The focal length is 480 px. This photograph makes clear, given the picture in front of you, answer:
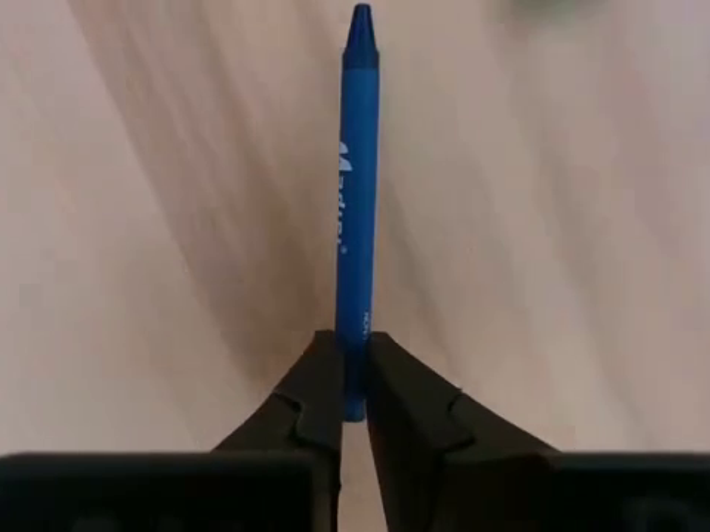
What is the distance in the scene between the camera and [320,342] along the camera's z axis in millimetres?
99

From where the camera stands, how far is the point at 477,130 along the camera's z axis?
0.383ft

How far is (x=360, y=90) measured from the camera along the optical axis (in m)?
0.090

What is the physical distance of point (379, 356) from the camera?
93 mm

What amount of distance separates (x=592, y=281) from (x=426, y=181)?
0.049 m

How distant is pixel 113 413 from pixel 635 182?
141mm

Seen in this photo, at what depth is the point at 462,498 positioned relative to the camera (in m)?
0.057

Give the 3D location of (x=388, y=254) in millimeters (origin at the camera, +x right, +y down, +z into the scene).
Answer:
(8, -3, 118)

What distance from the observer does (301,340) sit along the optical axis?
0.388 ft

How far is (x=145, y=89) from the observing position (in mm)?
106

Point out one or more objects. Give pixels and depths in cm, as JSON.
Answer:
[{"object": "blue crayon", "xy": [357, 176], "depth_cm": 9.3}]

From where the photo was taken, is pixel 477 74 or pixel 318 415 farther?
pixel 477 74

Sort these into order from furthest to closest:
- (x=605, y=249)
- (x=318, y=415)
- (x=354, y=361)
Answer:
(x=605, y=249), (x=354, y=361), (x=318, y=415)

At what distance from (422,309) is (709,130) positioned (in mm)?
81

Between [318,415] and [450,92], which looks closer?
[318,415]

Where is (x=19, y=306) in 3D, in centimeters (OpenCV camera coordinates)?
(-8.1, 1.0, 10.9)

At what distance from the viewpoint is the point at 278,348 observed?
0.118m

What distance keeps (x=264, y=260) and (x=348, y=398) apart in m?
0.038
